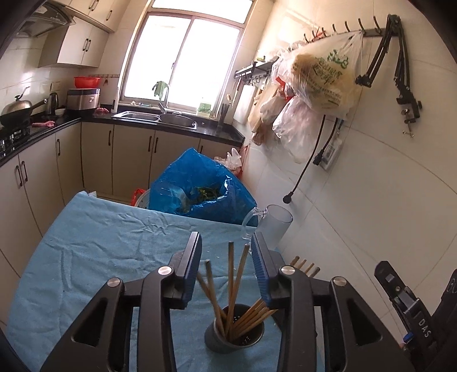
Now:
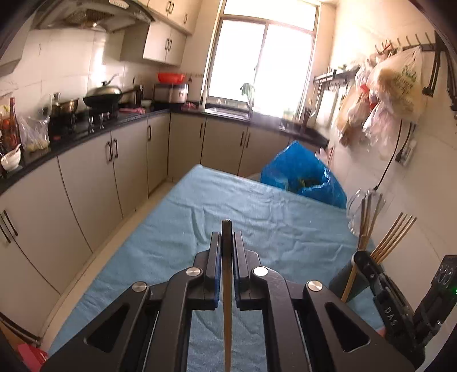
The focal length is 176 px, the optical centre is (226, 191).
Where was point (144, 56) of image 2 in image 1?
[59, 61]
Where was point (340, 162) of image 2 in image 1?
[255, 161]
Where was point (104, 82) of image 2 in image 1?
[17, 96]
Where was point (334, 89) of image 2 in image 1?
[255, 82]
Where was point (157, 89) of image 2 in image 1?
[69, 96]
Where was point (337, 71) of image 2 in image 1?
[257, 64]
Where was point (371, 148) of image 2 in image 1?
[285, 148]
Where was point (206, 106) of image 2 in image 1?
[119, 110]
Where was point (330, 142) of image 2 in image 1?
[245, 140]
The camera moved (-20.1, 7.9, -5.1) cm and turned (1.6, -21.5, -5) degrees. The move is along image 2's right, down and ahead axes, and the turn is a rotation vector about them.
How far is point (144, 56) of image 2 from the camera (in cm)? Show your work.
Same point in image 1: (59, 61)
Lens distortion: too large to triangulate
Depth by eye ≈ 105.3 cm
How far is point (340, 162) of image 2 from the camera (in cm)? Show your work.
Same point in image 1: (255, 161)
Lens distortion: too large to triangulate
Depth by eye ≈ 103.1 cm
